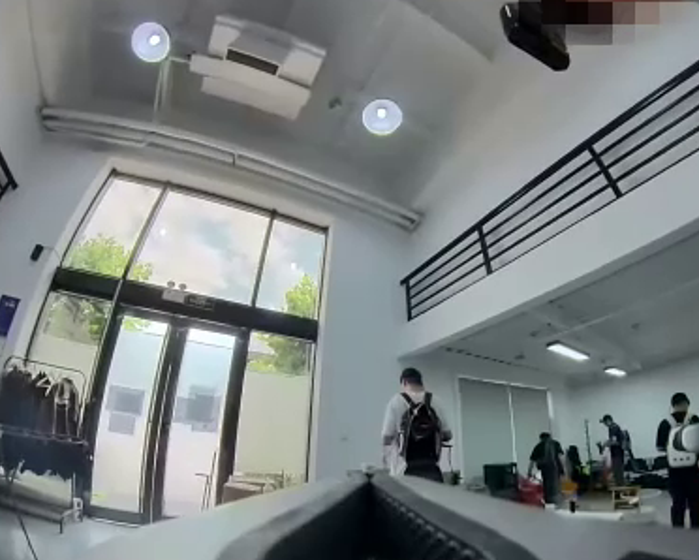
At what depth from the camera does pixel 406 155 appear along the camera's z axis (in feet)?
16.251

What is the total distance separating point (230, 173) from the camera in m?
4.136

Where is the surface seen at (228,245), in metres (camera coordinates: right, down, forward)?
(-1.720, -0.528, 3.940)

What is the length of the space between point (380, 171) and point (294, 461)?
16.368ft

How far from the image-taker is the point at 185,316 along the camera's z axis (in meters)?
3.164

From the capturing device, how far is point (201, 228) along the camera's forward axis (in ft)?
12.748

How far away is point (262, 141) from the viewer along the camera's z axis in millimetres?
4506

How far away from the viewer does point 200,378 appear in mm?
2951

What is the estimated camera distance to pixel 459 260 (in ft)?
12.025

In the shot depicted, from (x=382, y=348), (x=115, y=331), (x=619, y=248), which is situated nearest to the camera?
(x=619, y=248)

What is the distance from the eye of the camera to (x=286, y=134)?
4.729 m

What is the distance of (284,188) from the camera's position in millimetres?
4435

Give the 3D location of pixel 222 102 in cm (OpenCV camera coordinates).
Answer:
(-202.0, -291.5, 416.2)

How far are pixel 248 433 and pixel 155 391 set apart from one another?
3.851 ft

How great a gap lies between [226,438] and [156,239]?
276.0 centimetres

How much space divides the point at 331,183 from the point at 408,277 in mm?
1864

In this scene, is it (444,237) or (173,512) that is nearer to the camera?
(173,512)

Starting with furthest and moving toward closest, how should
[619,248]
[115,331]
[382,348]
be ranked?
[382,348], [115,331], [619,248]

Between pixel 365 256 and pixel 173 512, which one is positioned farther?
pixel 365 256

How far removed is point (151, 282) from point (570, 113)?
527.9 cm

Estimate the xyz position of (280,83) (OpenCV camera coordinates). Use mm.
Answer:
(-886, -2567, 3393)

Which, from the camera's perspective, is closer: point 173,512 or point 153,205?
point 173,512

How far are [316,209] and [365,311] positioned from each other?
180.8 cm
